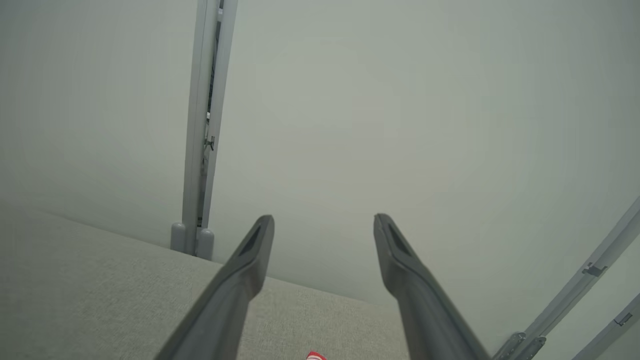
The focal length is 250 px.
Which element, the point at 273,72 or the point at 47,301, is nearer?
the point at 47,301

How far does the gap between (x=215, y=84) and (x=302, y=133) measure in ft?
0.72

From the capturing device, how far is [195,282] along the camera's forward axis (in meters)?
0.37

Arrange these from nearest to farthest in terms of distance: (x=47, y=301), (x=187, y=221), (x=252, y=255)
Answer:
(x=252, y=255), (x=47, y=301), (x=187, y=221)

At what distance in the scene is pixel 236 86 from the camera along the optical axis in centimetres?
54.3

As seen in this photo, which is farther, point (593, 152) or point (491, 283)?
point (491, 283)

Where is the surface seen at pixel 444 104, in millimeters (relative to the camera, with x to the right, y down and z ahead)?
(255, -196, 504)

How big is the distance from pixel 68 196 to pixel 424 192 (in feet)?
3.19

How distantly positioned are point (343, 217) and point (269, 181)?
205mm

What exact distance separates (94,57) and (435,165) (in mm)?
815

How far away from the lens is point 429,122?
51.8cm

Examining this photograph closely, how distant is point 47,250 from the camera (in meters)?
0.33

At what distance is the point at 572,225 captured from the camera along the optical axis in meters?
0.55

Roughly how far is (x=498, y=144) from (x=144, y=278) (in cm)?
68.9

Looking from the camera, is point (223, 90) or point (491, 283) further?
point (491, 283)

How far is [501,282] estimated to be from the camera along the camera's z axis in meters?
0.62

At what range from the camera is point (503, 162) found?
1.727 feet

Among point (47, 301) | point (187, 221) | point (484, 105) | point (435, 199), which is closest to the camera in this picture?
point (47, 301)

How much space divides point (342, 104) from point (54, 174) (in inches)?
32.24

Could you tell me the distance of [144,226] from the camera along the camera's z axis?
2.259 ft

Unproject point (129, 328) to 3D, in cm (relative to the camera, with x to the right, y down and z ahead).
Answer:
(-21.5, 14.5, 27.0)

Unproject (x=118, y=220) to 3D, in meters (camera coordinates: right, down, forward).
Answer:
(-0.577, 0.060, 0.692)

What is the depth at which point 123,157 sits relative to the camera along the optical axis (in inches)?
24.46
